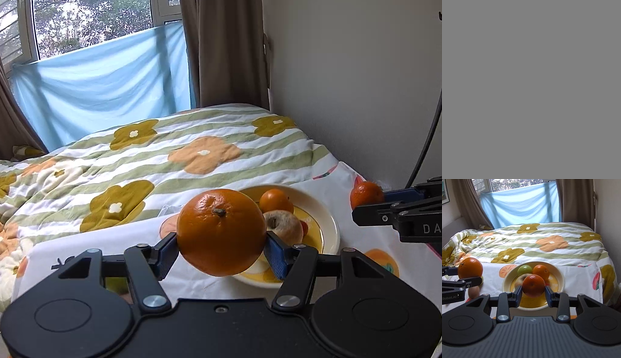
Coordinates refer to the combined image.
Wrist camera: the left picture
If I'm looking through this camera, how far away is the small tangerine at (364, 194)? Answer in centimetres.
17.2 cm

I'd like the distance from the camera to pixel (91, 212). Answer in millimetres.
711 mm

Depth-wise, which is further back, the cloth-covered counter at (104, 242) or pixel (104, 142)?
Pixel (104, 142)

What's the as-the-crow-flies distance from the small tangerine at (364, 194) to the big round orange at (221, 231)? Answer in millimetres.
138 mm

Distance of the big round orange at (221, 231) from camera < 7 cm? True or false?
False

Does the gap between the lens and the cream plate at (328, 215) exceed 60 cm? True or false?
False

